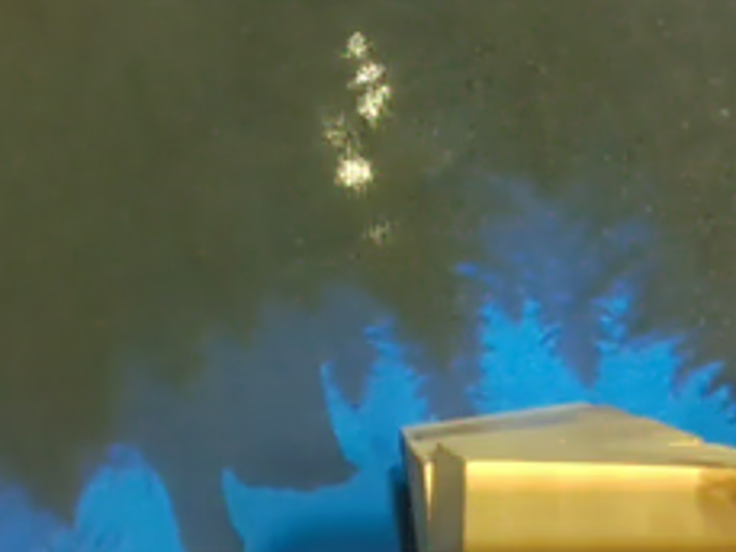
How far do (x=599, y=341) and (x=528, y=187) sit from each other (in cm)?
4.6

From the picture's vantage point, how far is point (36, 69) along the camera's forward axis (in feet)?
1.283

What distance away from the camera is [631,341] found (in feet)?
1.288

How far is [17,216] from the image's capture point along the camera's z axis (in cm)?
39.0

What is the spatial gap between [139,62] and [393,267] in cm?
8.8

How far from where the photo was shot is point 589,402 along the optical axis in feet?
1.286

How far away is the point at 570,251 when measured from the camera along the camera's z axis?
1.288 ft

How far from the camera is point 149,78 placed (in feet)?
1.285

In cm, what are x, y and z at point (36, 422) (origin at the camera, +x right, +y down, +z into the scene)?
(-8.8, 3.9, 38.9)

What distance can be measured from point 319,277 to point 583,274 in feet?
0.234

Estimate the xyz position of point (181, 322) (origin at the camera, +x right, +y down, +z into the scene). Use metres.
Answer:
(-0.050, 0.012, 0.390)

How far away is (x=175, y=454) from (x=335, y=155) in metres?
0.091

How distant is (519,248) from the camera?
392mm

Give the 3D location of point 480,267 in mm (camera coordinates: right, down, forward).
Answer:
(30, -2, 392)

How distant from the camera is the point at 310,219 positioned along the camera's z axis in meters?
0.391

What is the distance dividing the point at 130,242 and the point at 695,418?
6.28 inches

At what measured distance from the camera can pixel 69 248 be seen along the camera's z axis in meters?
0.390

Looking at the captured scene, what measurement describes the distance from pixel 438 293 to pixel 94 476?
0.104m
